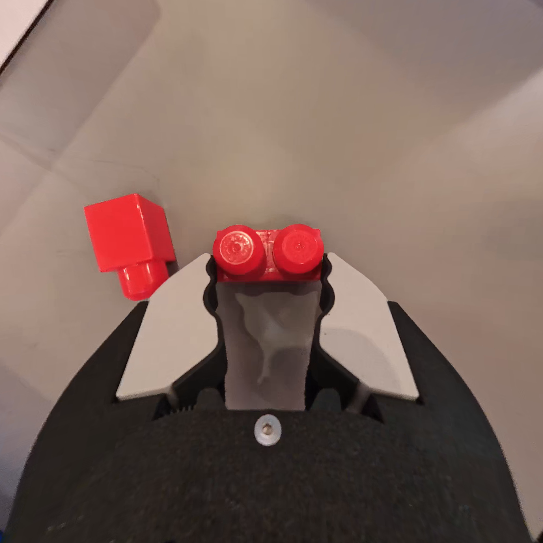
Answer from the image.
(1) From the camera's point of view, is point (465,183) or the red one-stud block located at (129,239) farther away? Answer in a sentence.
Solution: Point (465,183) is the farther one.
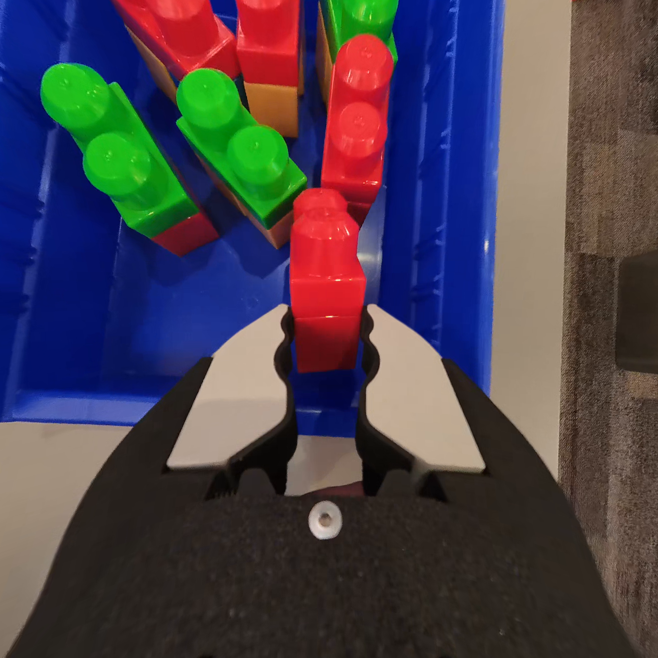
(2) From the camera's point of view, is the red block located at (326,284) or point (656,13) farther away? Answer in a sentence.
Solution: Point (656,13) is the farther one.
